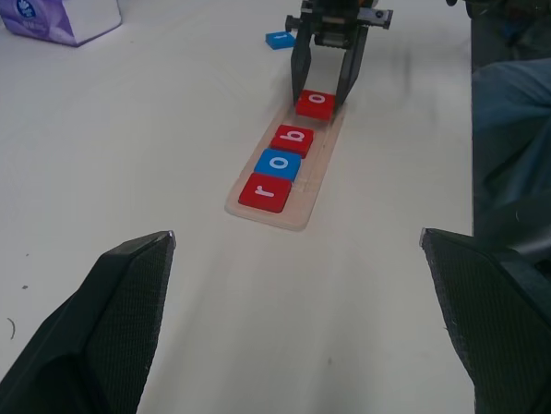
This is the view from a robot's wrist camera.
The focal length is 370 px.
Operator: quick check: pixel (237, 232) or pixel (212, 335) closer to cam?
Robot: Pixel (212, 335).
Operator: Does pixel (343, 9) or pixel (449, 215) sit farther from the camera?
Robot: Pixel (343, 9).
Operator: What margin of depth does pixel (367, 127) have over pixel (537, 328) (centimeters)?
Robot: About 23.4 cm.
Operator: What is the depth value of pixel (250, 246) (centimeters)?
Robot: About 21.0 cm.
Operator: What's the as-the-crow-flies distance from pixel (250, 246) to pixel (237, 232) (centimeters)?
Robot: About 1.3 cm.
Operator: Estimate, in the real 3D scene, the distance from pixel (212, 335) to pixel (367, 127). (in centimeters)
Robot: About 20.5 cm.
